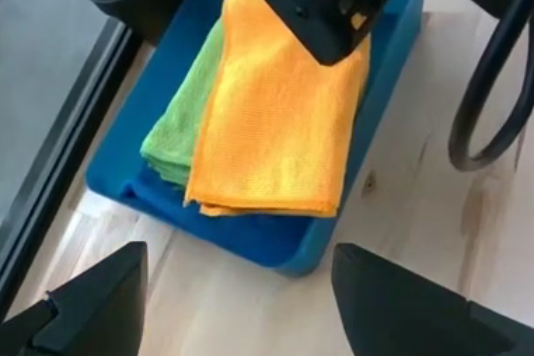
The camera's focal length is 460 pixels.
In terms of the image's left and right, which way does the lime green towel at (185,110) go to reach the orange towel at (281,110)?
right
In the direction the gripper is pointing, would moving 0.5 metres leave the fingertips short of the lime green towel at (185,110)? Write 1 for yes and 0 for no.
0
